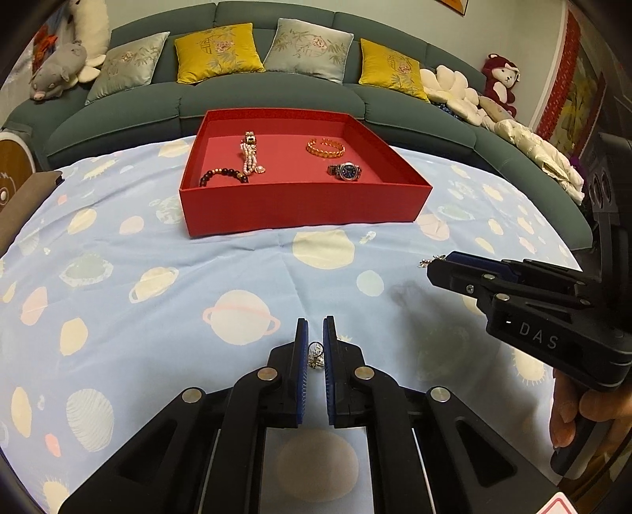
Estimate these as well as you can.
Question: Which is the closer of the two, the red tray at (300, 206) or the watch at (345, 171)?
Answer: Closer: the red tray

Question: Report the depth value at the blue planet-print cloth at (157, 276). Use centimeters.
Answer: That's 16.3 centimeters.

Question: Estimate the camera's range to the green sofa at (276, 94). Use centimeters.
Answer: 70.7 centimeters.

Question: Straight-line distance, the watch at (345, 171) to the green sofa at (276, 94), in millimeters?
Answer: Close to 670 millimeters.

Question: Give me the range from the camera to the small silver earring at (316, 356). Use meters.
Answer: It's about 0.149 meters away.

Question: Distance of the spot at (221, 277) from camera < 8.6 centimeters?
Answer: no

